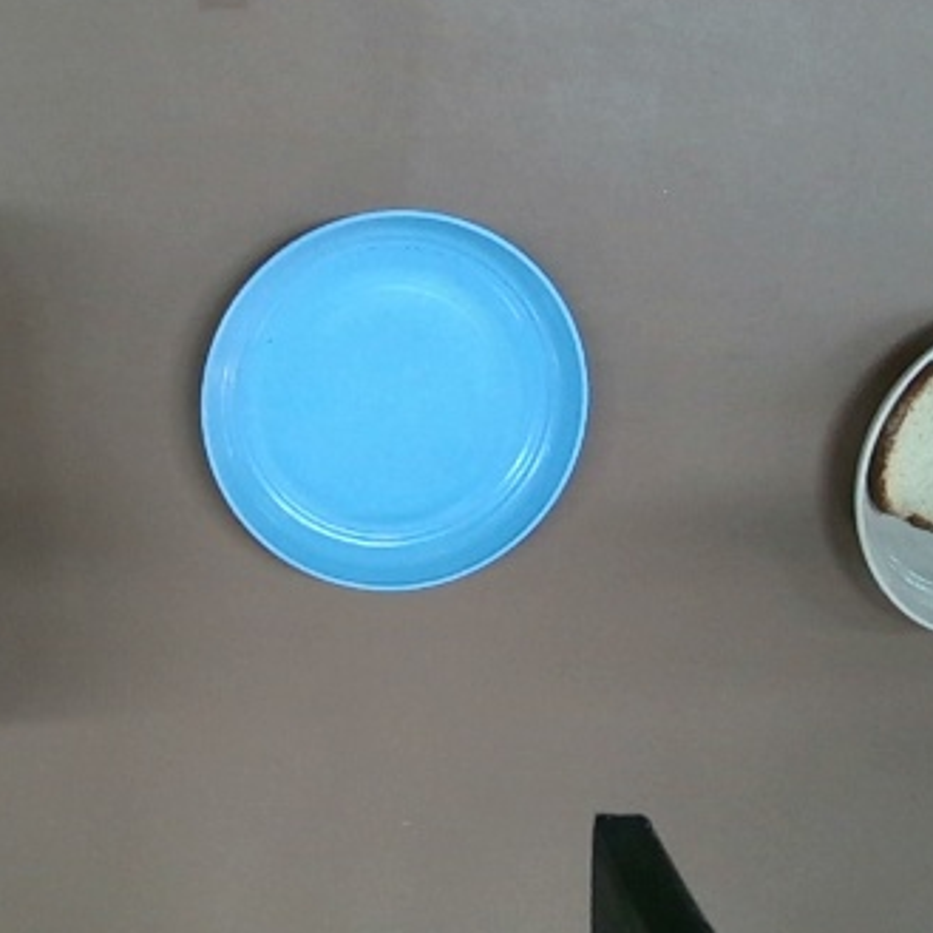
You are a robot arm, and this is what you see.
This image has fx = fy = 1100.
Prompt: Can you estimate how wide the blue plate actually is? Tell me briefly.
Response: 199mm

